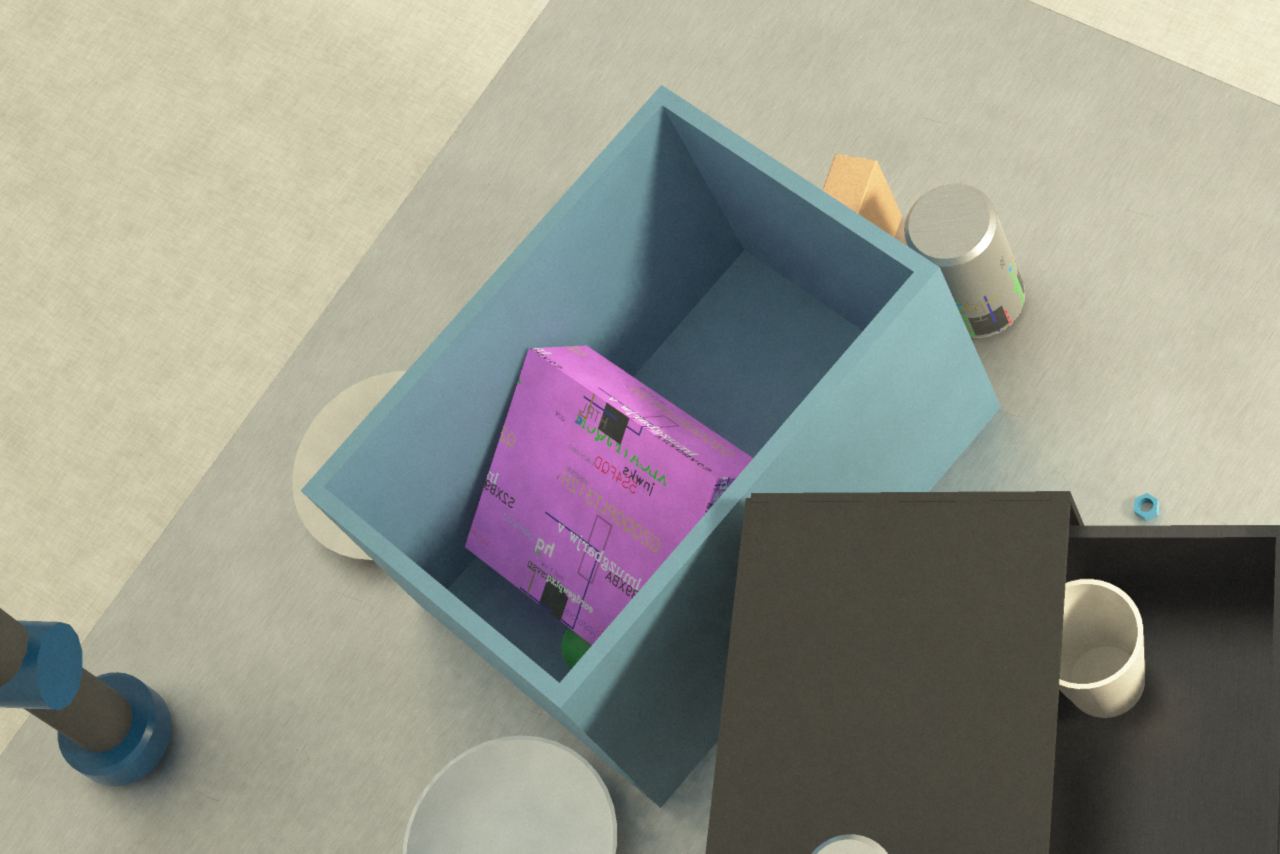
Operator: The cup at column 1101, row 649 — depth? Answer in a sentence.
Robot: It's 1.74 metres away.
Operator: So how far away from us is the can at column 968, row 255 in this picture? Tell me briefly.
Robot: Estimated at 1.89 metres.
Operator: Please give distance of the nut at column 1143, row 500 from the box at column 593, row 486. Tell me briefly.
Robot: approx 0.39 metres
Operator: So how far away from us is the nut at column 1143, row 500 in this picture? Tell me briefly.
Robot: About 1.90 metres.
